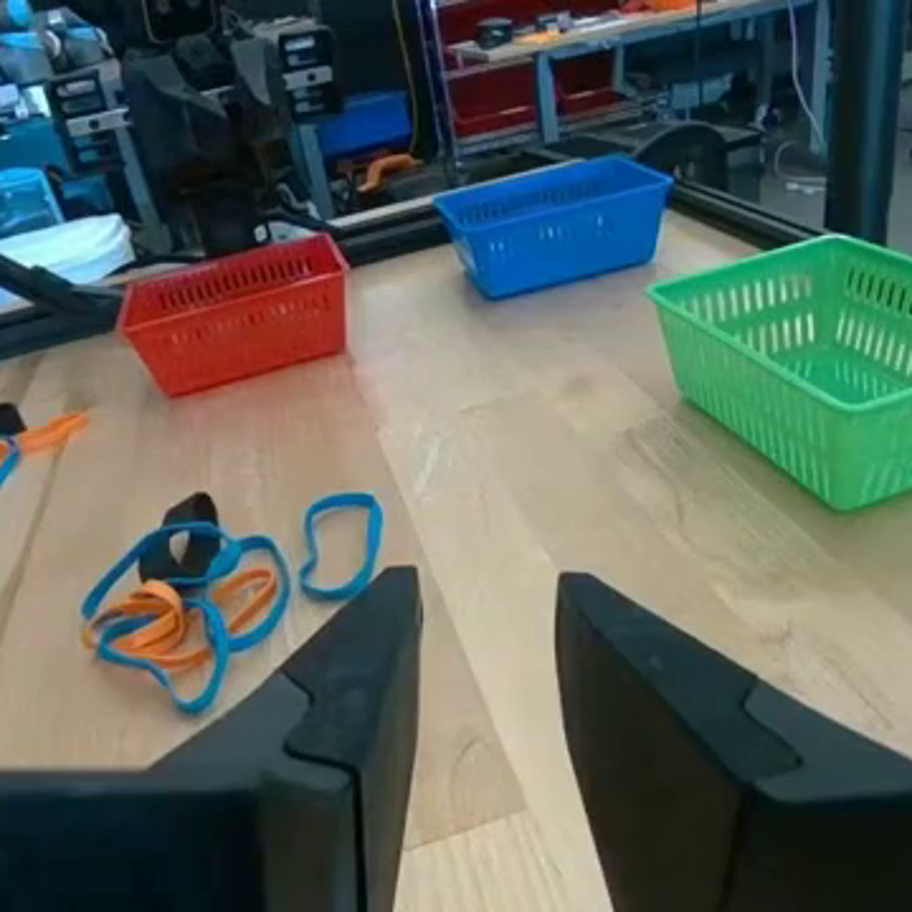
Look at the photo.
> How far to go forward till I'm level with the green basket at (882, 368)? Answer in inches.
About 11.6 inches
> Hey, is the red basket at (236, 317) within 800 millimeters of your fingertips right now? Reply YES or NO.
YES
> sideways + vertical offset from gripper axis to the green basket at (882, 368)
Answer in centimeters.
21.6 centimeters right, then 4.3 centimeters down
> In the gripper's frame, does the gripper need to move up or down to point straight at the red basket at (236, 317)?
Down
